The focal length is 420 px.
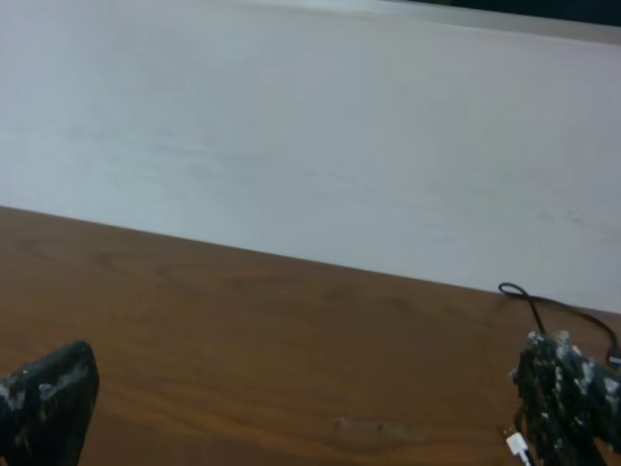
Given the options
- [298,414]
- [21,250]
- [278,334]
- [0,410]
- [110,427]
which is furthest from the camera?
[21,250]

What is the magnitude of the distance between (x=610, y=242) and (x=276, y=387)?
1.698 ft

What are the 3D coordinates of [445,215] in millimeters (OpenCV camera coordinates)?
(195, -25, 611)

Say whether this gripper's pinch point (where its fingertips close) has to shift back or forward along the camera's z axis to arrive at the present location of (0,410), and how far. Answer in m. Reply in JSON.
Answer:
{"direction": "back", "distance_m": 0.029}

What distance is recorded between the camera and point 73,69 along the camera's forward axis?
1.925 ft

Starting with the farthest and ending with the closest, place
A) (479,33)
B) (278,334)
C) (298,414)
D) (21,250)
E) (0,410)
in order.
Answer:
(21,250), (479,33), (278,334), (298,414), (0,410)

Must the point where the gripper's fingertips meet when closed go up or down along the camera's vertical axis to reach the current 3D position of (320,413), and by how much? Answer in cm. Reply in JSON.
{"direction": "down", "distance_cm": 13.0}

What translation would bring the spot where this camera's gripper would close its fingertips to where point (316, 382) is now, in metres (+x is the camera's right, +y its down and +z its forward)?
(0.008, 0.114, 0.323)

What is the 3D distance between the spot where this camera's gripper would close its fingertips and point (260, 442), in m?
0.29

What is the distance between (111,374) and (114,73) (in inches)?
16.51

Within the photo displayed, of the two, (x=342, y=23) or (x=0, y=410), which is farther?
(x=342, y=23)

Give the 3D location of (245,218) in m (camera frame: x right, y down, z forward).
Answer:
(-0.100, -0.023, 0.642)

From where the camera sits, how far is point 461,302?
0.60 metres

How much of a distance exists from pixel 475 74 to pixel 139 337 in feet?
1.69

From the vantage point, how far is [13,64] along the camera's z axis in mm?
592

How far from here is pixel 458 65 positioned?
0.54 metres

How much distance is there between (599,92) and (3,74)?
82.2 cm

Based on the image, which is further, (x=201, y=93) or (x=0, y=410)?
(x=201, y=93)

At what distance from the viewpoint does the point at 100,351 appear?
0.41 meters

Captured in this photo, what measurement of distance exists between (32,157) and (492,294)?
73.8 cm

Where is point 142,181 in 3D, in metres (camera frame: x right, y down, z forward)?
(-0.258, -0.079, 0.638)

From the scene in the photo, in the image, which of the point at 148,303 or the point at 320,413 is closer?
the point at 320,413

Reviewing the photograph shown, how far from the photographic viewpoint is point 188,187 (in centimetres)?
63.3

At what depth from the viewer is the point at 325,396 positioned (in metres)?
0.40

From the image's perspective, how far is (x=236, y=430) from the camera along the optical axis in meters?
0.35

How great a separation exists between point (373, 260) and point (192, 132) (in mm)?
330

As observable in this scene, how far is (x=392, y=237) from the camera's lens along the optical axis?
63.1 centimetres
